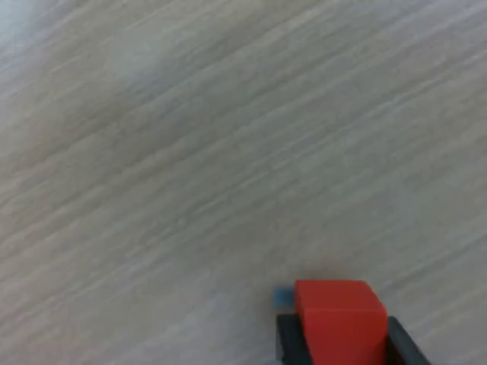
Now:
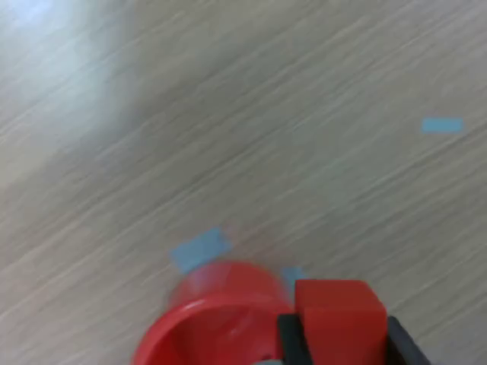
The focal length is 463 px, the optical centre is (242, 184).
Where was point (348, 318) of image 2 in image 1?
moved
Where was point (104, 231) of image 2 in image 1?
out of view
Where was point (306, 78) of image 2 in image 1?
[92, 227]
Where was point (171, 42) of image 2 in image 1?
out of view
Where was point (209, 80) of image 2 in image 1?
out of view
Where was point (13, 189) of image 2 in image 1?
out of view
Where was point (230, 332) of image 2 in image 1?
out of view
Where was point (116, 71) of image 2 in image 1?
out of view
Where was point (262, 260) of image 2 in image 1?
out of view
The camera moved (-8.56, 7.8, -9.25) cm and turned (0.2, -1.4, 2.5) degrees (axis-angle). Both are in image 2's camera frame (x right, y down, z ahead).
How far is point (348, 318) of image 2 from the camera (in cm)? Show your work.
In image 1: it moved, so can't triangulate
Depth ≈ 13.3 cm
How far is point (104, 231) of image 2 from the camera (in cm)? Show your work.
In image 1: out of view, so can't triangulate
Depth ≈ 27.4 cm
